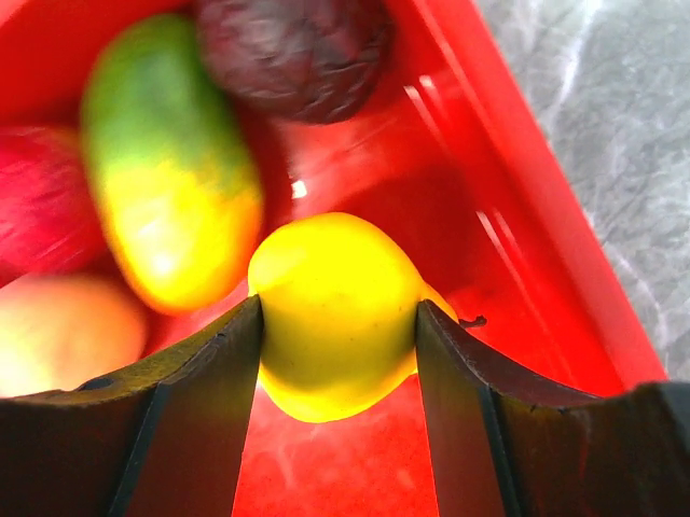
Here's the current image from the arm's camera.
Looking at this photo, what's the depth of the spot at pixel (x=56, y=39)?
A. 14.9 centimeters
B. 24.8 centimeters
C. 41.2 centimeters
A.
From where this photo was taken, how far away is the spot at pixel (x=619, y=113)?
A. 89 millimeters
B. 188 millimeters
B.
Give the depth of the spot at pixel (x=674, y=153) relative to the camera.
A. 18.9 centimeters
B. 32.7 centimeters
A.
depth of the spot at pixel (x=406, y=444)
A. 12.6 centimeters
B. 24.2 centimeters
B.
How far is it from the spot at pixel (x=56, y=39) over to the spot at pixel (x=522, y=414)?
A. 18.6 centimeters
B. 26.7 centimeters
A.
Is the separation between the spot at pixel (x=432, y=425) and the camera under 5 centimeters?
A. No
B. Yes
A.
